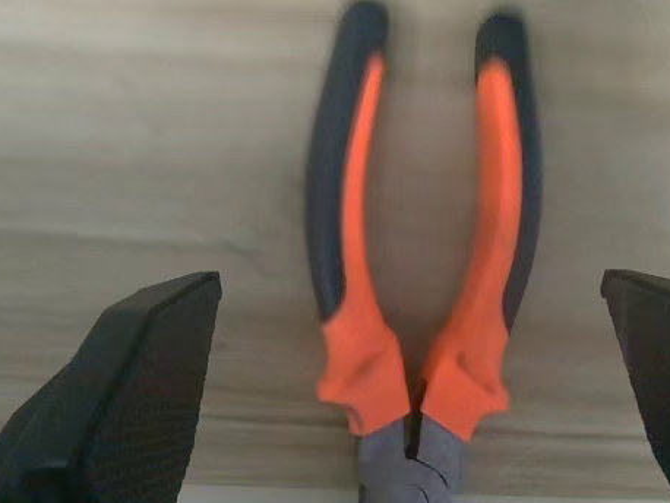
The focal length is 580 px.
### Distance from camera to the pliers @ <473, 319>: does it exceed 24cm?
no

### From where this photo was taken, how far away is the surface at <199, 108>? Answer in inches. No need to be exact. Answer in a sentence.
Seen from the camera, the surface at <199, 108> lies at a depth of 5in.

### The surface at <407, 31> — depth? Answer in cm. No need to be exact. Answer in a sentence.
The depth of the surface at <407, 31> is 13cm.

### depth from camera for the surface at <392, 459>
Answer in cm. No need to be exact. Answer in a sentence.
The camera sees the surface at <392, 459> at a depth of 13cm.

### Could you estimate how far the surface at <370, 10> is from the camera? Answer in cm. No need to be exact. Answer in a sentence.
The camera is separated from the surface at <370, 10> by 12cm.

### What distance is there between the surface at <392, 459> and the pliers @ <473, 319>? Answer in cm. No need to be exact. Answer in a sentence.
The distance of the surface at <392, 459> from the pliers @ <473, 319> is about 4cm.

